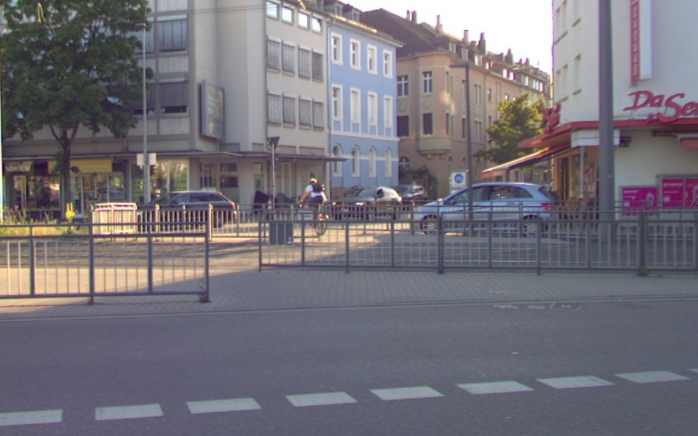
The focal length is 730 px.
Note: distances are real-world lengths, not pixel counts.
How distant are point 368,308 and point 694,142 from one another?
64.8 ft

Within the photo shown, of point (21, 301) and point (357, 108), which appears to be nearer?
point (21, 301)

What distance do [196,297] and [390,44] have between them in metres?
50.2

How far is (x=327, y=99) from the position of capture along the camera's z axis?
48939 mm

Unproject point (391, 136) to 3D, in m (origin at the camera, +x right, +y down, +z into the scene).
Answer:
(3.08, -6.17, 58.28)

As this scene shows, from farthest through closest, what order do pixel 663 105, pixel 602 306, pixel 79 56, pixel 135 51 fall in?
1. pixel 135 51
2. pixel 79 56
3. pixel 663 105
4. pixel 602 306

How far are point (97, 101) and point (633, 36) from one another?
20.0 meters

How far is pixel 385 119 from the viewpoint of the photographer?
190 feet

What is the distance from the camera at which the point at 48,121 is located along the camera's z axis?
29762 millimetres

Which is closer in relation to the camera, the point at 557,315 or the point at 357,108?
the point at 557,315

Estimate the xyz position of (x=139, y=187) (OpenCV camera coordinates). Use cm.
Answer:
(-1115, -159, 3788)

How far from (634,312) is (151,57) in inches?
1259

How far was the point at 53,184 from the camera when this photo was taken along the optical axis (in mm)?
37670

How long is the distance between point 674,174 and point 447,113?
132ft

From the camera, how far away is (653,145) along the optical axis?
27.7 m

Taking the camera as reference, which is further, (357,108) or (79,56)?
(357,108)

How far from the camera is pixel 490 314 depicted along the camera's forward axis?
8216mm

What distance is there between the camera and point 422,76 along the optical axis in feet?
218

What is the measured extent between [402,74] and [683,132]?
4281 centimetres

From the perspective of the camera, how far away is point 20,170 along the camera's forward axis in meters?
35.3

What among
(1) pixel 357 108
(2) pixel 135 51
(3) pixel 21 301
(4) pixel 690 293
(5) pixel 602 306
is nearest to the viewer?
(3) pixel 21 301

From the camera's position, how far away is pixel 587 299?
934cm

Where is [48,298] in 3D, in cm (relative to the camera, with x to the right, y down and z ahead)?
(-358, 96, 834)
